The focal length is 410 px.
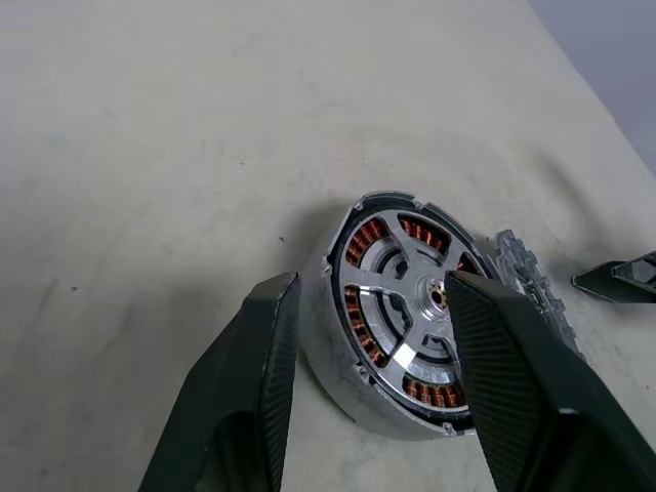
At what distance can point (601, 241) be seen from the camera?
1.024 feet

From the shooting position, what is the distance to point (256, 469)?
6.6cm

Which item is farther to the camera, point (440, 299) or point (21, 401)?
point (440, 299)

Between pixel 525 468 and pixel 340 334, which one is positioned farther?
pixel 340 334

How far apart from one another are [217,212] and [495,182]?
0.634 ft

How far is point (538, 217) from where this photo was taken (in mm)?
274

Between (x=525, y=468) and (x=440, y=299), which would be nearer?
(x=525, y=468)

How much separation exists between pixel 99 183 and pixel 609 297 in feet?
0.91

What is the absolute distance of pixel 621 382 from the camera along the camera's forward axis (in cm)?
23.2

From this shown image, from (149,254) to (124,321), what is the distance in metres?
0.02

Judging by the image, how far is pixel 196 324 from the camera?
0.12 meters

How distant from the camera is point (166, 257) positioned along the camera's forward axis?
128 mm

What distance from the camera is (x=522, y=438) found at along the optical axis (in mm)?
66

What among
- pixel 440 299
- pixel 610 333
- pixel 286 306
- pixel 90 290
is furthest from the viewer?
pixel 610 333

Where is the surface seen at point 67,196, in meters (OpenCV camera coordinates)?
(-0.079, -0.016, 0.121)

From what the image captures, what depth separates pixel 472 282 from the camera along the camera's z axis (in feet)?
0.31

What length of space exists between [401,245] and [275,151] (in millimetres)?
67

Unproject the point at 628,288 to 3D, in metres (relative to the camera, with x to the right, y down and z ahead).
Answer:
(0.179, 0.025, 0.236)

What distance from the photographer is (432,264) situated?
0.509ft

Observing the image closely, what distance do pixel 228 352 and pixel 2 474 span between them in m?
0.06

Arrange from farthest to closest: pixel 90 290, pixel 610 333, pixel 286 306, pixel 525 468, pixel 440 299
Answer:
pixel 610 333, pixel 440 299, pixel 90 290, pixel 286 306, pixel 525 468

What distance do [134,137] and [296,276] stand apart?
3.24 inches

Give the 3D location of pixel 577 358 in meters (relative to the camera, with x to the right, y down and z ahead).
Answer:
(0.040, 0.018, 0.065)
